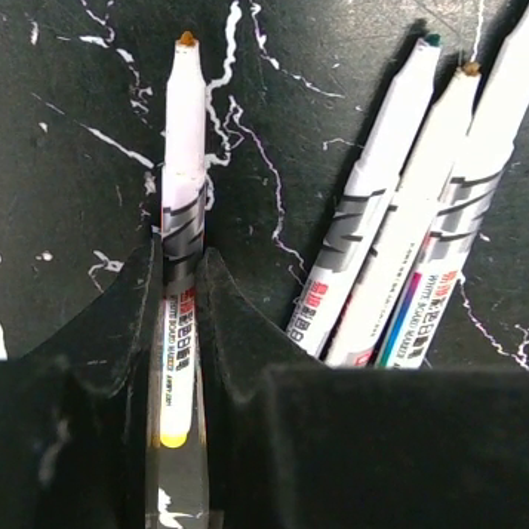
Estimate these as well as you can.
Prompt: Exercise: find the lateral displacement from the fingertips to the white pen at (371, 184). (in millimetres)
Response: right 41

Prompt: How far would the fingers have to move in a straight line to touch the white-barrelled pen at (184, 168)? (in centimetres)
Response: 3

